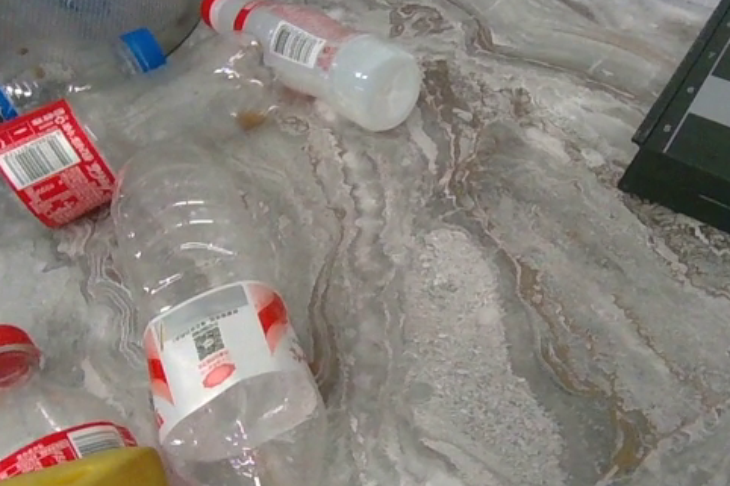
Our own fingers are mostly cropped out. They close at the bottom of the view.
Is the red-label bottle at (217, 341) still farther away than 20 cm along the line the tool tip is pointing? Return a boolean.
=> False
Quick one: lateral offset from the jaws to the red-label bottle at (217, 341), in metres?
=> Probably 0.097 m left.
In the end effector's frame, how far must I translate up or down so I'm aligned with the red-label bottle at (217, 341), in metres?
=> The gripper should go 0.064 m down.
